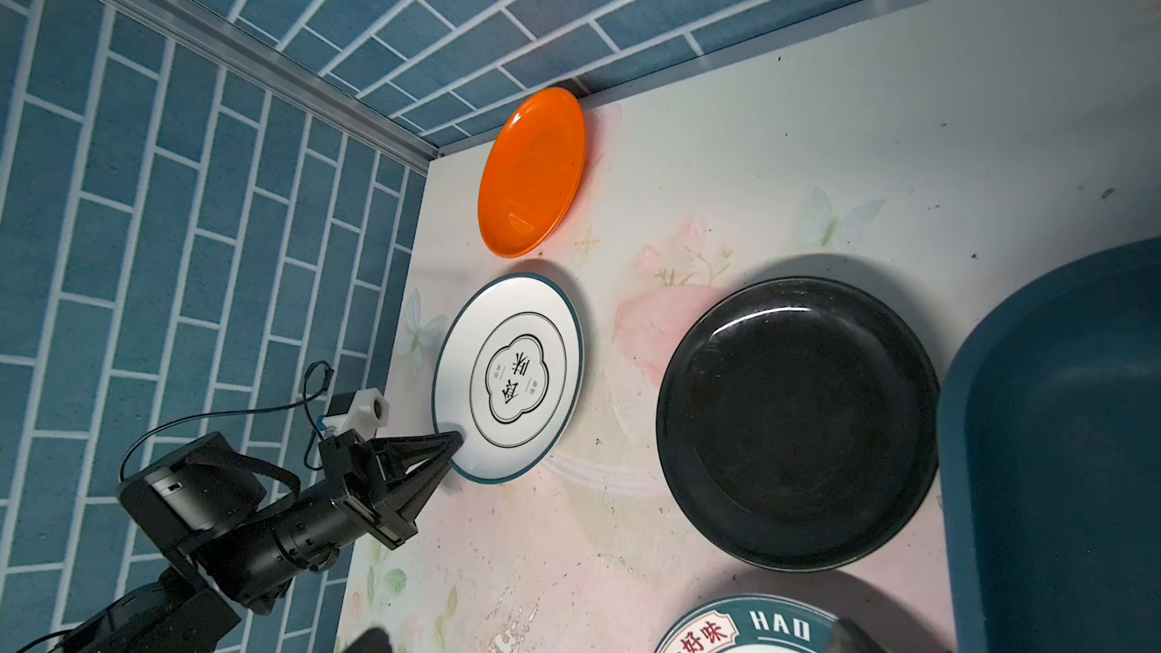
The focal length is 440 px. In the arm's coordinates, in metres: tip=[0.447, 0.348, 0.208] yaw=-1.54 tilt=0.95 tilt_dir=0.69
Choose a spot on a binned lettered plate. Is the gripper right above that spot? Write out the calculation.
Binned lettered plate: at (510, 357)
Going straight down, the gripper lands at: (818, 566)
Gap right in the picture ≈ -0.259 m
Gap up in the picture ≈ 0.157 m
Picture right, in the arm's axes = (cos(yaw), sin(yaw)) = (cos(-1.54), sin(-1.54)) = (0.031, -1.000)
Picture up, in the arm's axes = (-sin(yaw), cos(yaw)) = (1.000, 0.031)
Move = gap right × picture right + gap up × picture up = -0.259 × (0.031, -1.000) + 0.157 × (1.000, 0.031) = (0.149, 0.264) m
Target = tip + move = (0.447, 0.348) + (0.149, 0.264) = (0.596, 0.612) m
Distance to move = √(0.149² + 0.264²) = 0.303 m
Lined up (within 0.02 m)? 0.303 ≥ 0.02, so no
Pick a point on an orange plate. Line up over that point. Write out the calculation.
Orange plate: at (532, 174)
Going straight down, the gripper lands at: (818, 566)
Gap right in the picture ≈ -0.223 m
Gap up in the picture ≈ 0.322 m
Picture right, in the arm's axes = (cos(yaw), sin(yaw)) = (cos(-1.54), sin(-1.54)) = (0.031, -1.000)
Picture up, in the arm's axes = (-sin(yaw), cos(yaw)) = (1.000, 0.031)
Move = gap right × picture right + gap up × picture up = -0.223 × (0.031, -1.000) + 0.322 × (1.000, 0.031) = (0.315, 0.233) m
Target = tip + move = (0.447, 0.348) + (0.315, 0.233) = (0.762, 0.581) m
Distance to move = √(0.315² + 0.233²) = 0.392 m
Already lined up (within 0.02 m)? 0.392 ≥ 0.02, so no
